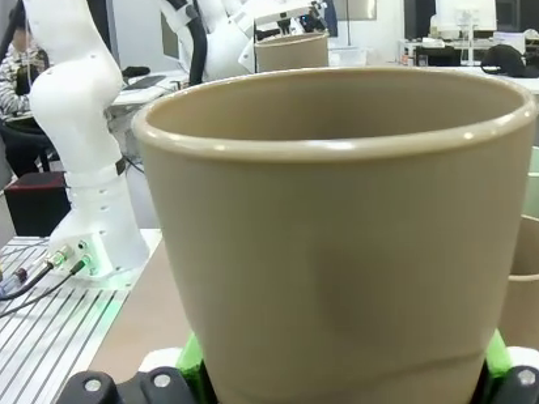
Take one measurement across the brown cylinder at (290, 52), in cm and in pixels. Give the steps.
Physical size ≈ 8.2 cm
Opposite edges: (256, 55), (327, 49)
Size in the image = √((327 − 256)² + (55 − 49)²) = 71 px
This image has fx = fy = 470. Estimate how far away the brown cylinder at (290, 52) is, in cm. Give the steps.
Depth = focal length × physical size / size in the image = 470 × 8.2 / 71 = 54.3 cm
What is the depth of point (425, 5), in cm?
613.8
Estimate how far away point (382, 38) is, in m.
6.239
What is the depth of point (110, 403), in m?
0.086
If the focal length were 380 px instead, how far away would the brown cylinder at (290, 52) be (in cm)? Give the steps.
Depth = focal length × physical size / size in the image = 380 × 8.2 / 71 = 43.9 cm
